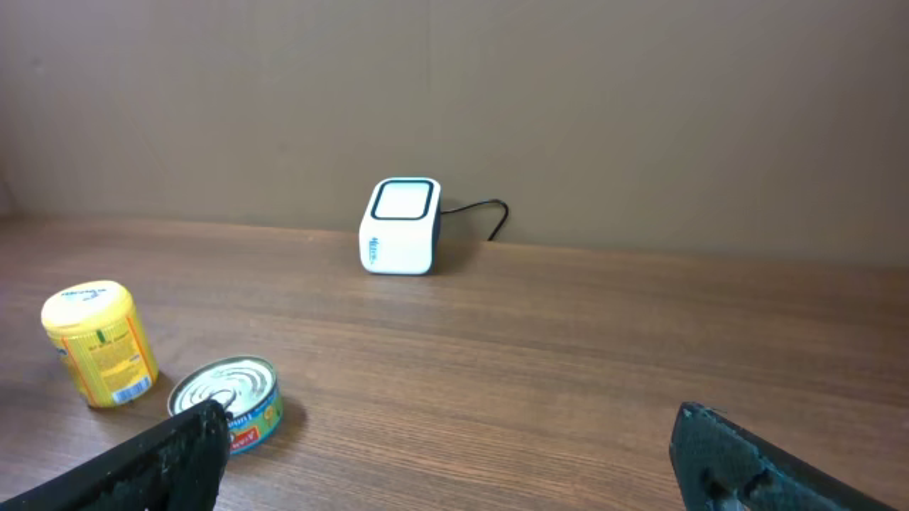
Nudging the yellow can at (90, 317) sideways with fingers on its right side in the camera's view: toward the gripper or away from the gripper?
Away from the gripper.
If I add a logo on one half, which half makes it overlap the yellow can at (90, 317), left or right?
Left.
